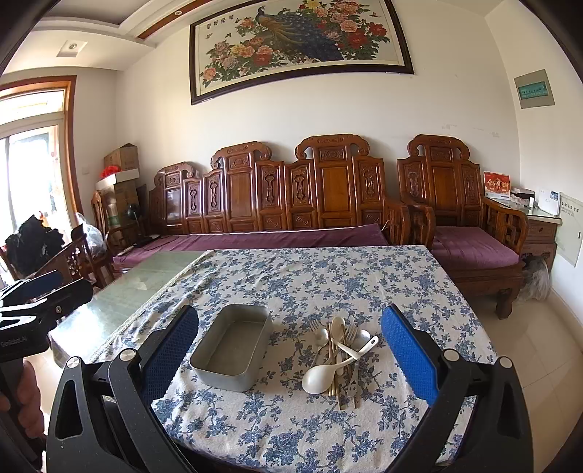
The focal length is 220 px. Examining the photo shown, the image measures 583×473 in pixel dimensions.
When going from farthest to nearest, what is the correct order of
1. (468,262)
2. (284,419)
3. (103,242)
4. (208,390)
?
(103,242) → (468,262) → (208,390) → (284,419)

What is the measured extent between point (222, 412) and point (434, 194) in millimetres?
1638

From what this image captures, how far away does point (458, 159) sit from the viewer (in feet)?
3.910

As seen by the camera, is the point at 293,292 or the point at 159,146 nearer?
the point at 293,292

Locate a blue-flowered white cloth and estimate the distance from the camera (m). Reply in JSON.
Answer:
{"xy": [327, 284], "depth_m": 0.664}

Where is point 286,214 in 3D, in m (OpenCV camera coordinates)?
(-0.023, -0.223, 1.596)

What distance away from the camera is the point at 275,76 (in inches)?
52.65

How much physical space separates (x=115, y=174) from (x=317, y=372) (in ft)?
7.298

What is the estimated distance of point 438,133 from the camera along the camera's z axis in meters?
1.224

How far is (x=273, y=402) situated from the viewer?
318 millimetres

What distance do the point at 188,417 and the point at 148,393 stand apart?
355 millimetres

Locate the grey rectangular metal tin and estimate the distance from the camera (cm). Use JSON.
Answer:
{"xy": [233, 348], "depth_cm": 45.1}

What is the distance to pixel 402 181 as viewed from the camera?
4.466 ft

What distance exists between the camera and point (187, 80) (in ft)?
4.815

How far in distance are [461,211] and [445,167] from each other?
13.02 inches

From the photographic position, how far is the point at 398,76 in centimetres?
114.2

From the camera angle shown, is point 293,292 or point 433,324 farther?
point 293,292

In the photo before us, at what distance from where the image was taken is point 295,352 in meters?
0.430

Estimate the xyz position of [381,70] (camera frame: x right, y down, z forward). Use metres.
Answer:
(0.658, -1.260, 1.147)
